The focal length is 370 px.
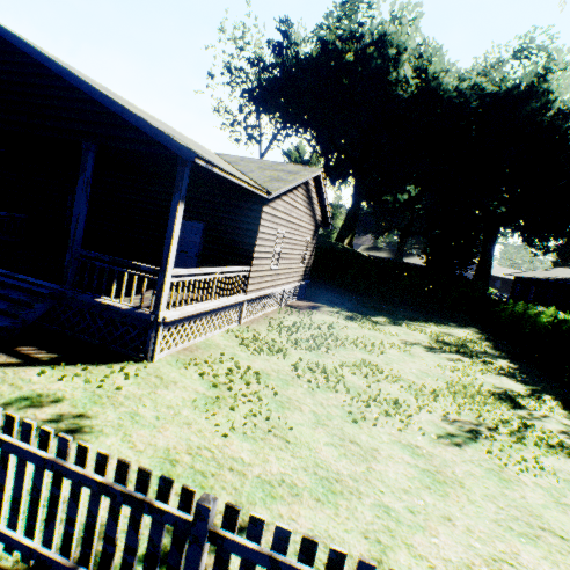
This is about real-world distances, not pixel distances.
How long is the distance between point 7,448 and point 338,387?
6.95 metres

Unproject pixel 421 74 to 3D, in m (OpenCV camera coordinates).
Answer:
(12.96, -19.99, 34.24)

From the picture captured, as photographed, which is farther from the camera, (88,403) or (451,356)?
(451,356)

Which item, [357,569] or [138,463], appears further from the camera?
[138,463]

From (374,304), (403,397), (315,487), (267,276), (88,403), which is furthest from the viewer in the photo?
(374,304)

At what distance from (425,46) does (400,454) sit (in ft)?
190

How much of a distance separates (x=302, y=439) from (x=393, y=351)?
817 cm

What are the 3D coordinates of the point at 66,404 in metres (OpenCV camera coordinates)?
(-3.45, 1.88, 5.98)

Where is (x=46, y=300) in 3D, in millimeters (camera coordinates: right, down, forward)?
(-5448, 343, 8580)

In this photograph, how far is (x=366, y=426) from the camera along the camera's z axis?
7.31m

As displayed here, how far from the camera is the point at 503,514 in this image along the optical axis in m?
5.45

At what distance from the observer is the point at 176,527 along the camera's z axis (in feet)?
9.31

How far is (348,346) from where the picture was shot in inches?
512

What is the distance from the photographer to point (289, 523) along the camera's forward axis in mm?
4481

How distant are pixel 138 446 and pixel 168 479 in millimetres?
2811

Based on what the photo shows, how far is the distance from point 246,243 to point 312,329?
435 centimetres

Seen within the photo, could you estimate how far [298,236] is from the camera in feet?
58.6

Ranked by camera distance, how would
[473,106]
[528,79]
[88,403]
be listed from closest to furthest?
[88,403]
[528,79]
[473,106]

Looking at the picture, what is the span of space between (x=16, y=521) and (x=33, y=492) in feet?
1.12

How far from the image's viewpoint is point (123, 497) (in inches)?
116

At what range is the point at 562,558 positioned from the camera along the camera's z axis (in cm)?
480

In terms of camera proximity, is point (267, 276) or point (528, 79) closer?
point (267, 276)

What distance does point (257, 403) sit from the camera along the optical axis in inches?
289
